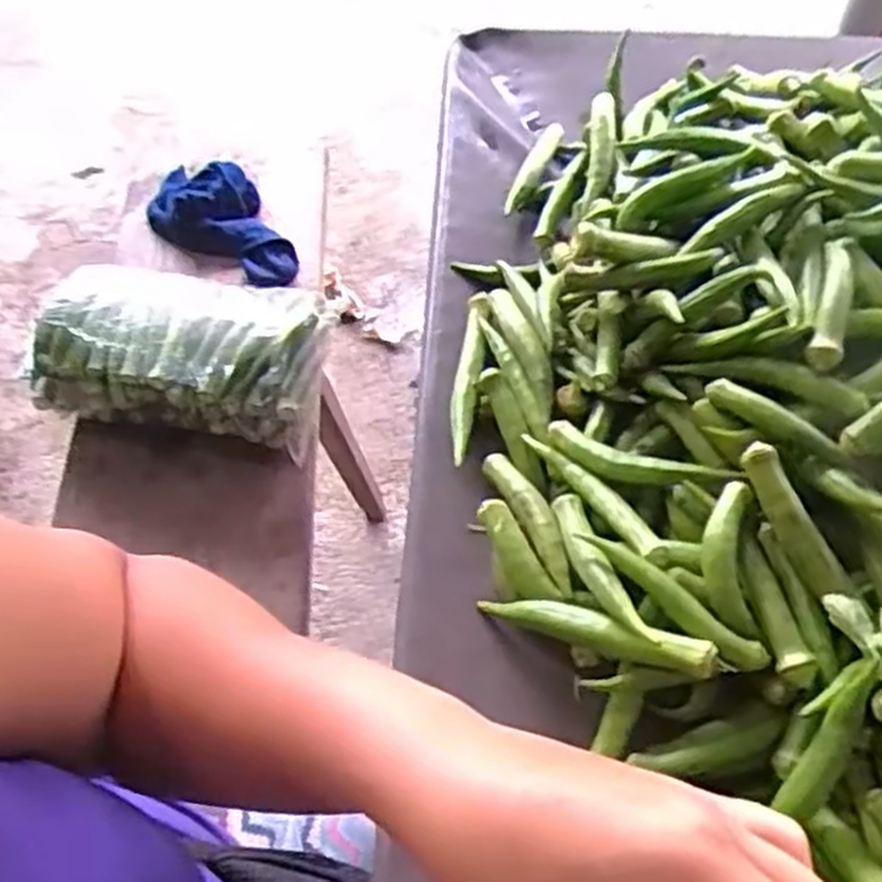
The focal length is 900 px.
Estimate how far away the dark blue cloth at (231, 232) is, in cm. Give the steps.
Edge pixels: (151, 199), (299, 272)
Actual span ≈ 19.7 cm
Span in the image = sqrt((299 - 151)^2 + (272 - 199)^2) = 165 px
Distance from the camera = focal length * actual span / span in the image = 900 * 19.7 / 165 = 107.5 cm
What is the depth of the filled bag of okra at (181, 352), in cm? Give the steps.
Edge pixels: (34, 319), (320, 381)
Actual span ≈ 29.9 cm
Span in the image = sqrt((320 - 34)^2 + (381 - 319)^2) = 293 px
Distance from the camera = focal length * actual span / span in the image = 900 * 29.9 / 293 = 91.8 cm
